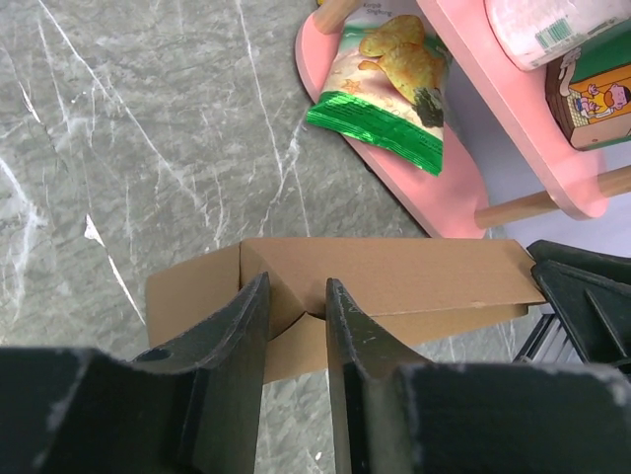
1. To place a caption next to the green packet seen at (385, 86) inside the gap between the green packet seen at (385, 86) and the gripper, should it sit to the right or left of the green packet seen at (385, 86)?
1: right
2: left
2
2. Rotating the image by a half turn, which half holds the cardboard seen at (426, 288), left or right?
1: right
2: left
2
